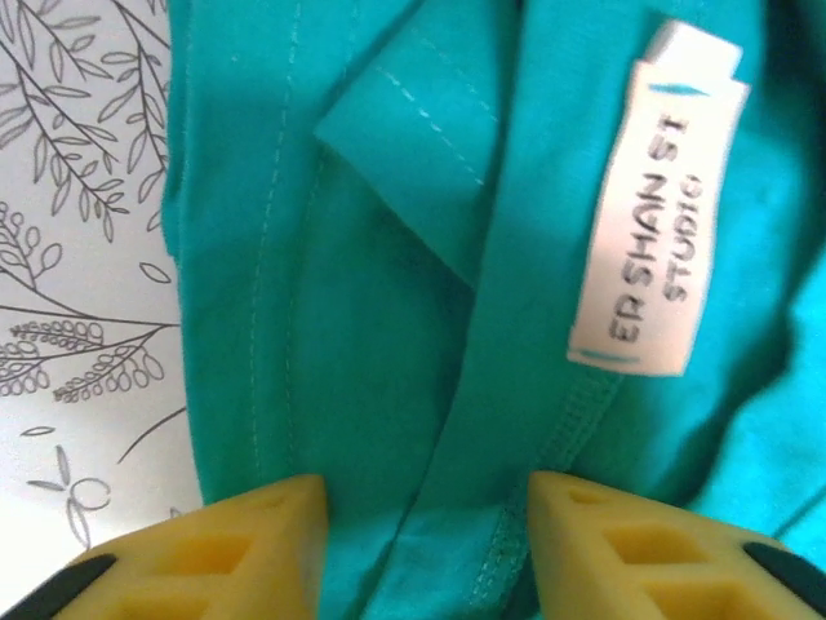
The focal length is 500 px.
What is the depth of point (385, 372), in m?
0.087
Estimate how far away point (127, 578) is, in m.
0.060
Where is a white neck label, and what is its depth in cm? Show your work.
Location: (657, 207)
Opposite edges: (626, 373), (697, 29)
Apparent size = √((697 − 626)² + (373 − 29)²) = 351 px
Real size ≈ 5.3 cm
Distance = focal length × real size ÷ apparent size = 500 × 5.3 ÷ 351 = 7.5 cm
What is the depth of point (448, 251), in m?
0.081
